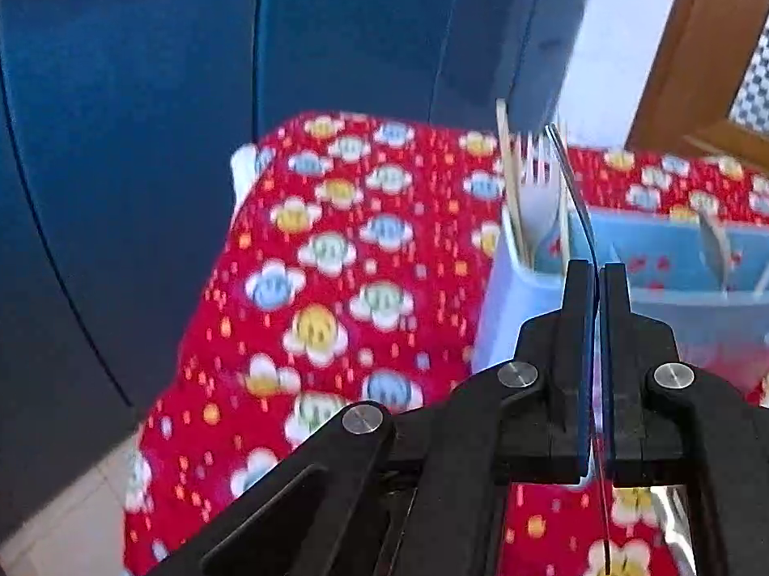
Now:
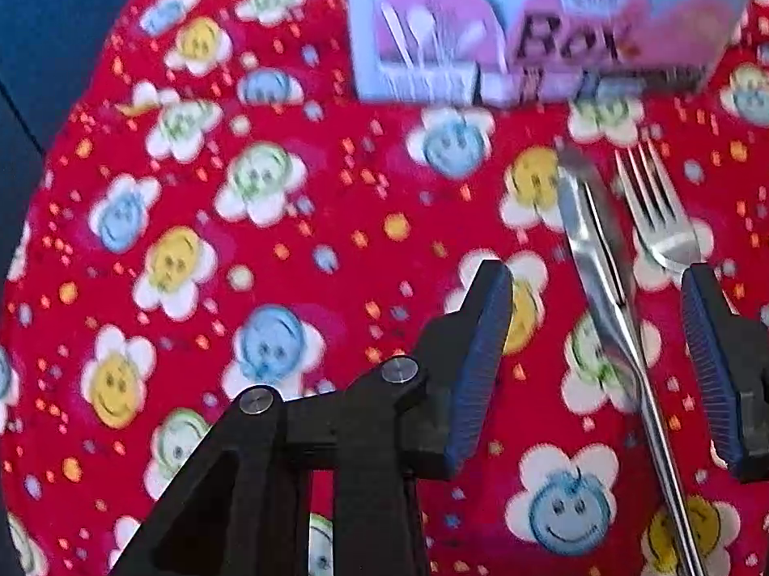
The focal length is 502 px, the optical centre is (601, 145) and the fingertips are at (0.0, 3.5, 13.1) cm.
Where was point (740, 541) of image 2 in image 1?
out of view
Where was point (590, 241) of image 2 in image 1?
[678, 532]
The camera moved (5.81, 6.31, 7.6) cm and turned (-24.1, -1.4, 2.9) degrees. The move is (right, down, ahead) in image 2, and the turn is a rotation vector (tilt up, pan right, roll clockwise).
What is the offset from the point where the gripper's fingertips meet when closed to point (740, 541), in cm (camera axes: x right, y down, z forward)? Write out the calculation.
In image 1: out of view, so can't triangulate
Estimated depth ~ 12.7 cm
Right of the camera ~ 4.8 cm
Down from the camera ~ 13.6 cm
Offset = (right, down, depth) - fingertips = (4.8, 13.6, 12.7) - (0.0, 3.5, 13.1) = (4.8, 10.1, -0.4) cm
Would the fingertips close on that exact spot? no
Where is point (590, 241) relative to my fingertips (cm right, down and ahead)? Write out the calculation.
In image 1: (678, 532)
Lens distortion: too large to triangulate
Estimated depth ~ 17.6 cm
Right of the camera = (x - centre x) * depth / focal length = (590 - 601) * 17.6 / 502 = -0.4 cm
Down from the camera = (y - centre y) * depth / focal length = (241 - 145) * 17.6 / 502 = 3.4 cm
Offset = (right, down, depth) - fingertips = (-0.4, 3.4, 17.6) - (0.0, 3.5, 13.1) = (-0.4, -0.1, 4.5) cm
Would the fingertips close on that exact spot? no
